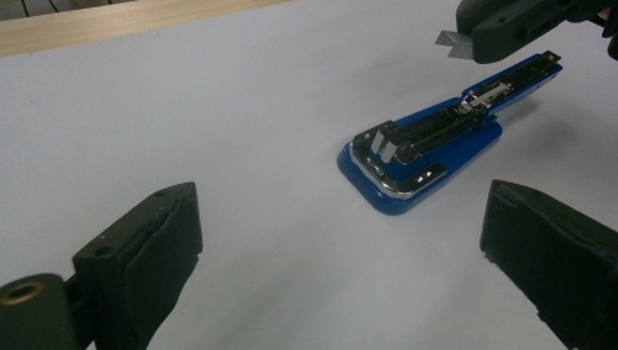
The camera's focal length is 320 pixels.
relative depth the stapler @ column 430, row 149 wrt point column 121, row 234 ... 13 centimeters
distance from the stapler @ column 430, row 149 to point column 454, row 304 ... 9 centimeters
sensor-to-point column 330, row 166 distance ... 21 centimeters
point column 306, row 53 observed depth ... 29 centimeters
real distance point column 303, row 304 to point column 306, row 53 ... 22 centimeters
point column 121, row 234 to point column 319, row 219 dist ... 13 centimeters
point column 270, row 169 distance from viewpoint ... 20 centimeters
